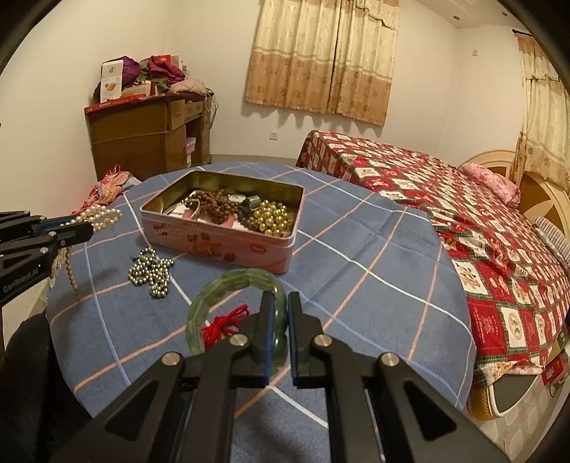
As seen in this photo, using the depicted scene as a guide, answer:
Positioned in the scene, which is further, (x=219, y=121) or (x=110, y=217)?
(x=219, y=121)

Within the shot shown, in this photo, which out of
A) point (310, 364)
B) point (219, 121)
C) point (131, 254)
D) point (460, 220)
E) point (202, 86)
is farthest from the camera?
point (219, 121)

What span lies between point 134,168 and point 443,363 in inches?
59.22

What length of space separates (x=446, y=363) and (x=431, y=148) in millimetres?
3050

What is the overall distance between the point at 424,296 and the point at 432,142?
296.0 cm

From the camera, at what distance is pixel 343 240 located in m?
0.31

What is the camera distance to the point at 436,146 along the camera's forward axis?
212.6 centimetres

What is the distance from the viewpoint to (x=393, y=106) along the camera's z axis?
188.6cm

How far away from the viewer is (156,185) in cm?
37.5

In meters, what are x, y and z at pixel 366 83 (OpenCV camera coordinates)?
(0.924, -1.671, 1.698)

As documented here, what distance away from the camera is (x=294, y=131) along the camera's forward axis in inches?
84.08

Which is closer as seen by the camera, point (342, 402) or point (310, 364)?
point (342, 402)

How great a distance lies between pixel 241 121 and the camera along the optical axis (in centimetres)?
202.5

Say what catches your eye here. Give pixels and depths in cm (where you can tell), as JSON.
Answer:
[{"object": "open tin", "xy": [228, 249], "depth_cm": 24.0}, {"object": "red patchwork cover", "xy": [481, 214]}, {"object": "green jade bangle", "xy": [214, 299]}]

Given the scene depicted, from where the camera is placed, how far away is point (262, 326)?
0.08 metres

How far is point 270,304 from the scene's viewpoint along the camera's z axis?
101 mm

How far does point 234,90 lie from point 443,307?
2.36 m

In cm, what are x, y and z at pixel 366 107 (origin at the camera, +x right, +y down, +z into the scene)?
(95.2, -145.4, 188.0)
